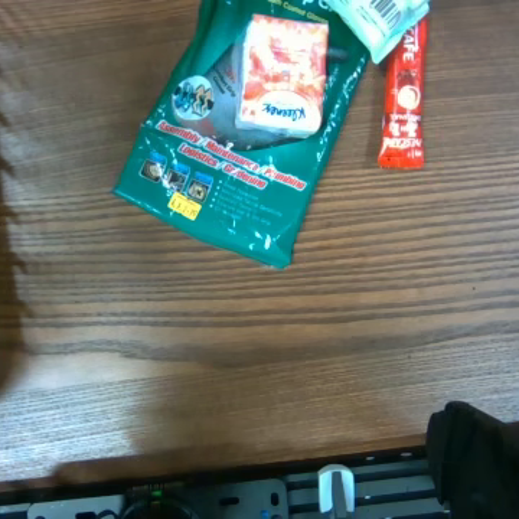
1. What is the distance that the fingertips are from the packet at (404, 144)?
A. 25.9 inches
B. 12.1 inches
B.
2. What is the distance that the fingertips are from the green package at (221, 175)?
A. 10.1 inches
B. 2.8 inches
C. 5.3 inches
A.
